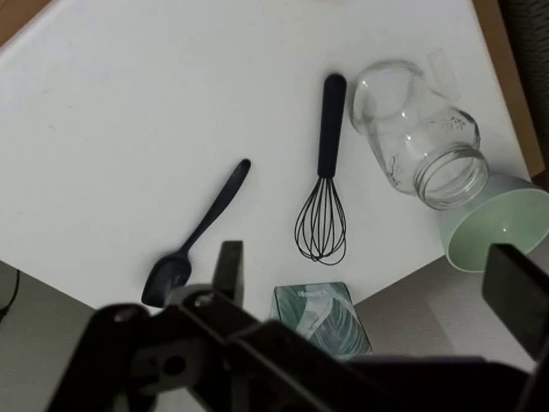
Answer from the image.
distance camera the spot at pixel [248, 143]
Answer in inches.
20.2 inches
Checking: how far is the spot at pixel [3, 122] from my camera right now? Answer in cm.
44.6 centimetres
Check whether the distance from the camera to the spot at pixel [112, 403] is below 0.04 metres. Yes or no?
no
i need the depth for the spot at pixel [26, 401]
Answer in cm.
92.7 centimetres
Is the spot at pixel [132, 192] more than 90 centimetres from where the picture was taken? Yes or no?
no
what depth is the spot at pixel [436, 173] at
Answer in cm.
37.6 centimetres
